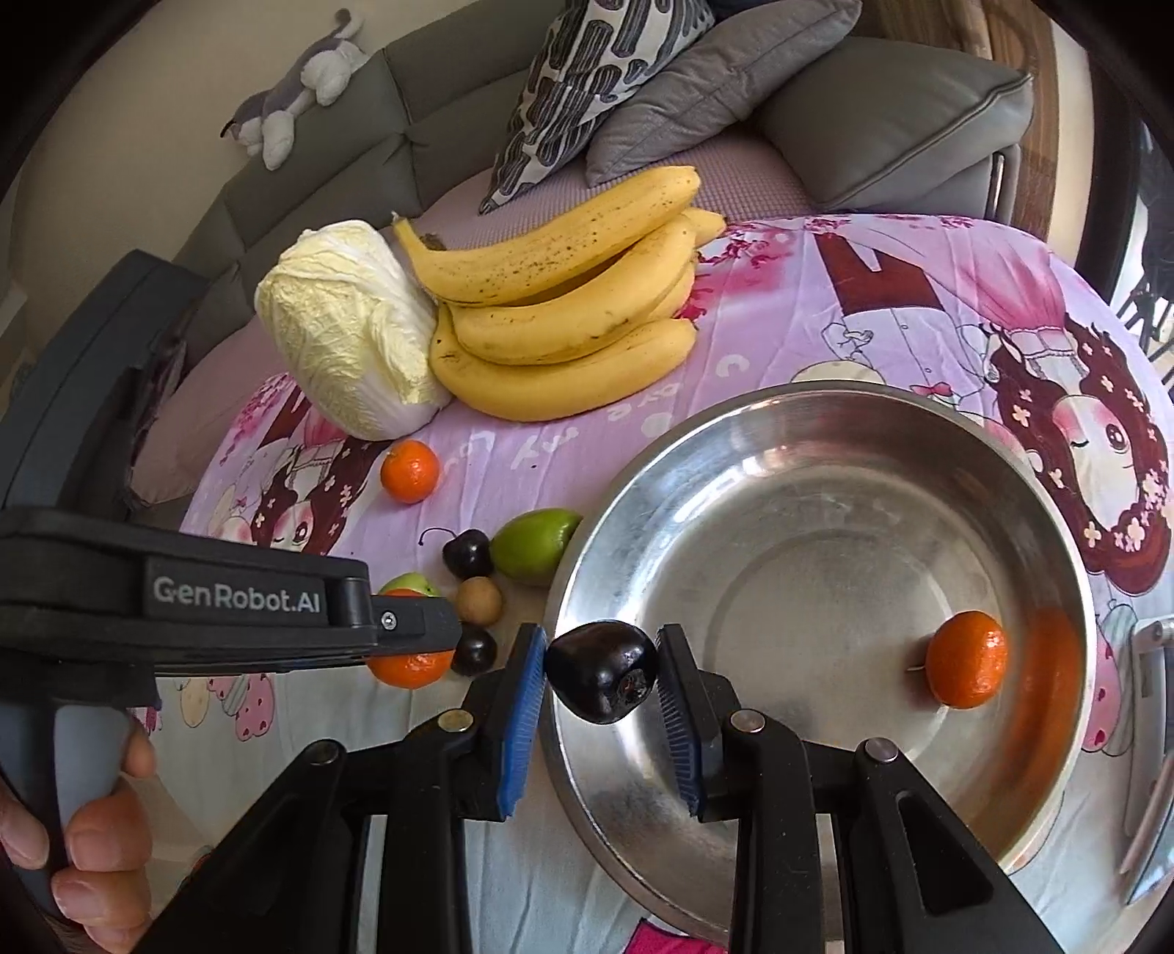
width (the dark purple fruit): 3.0 centimetres
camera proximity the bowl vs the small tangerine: the small tangerine
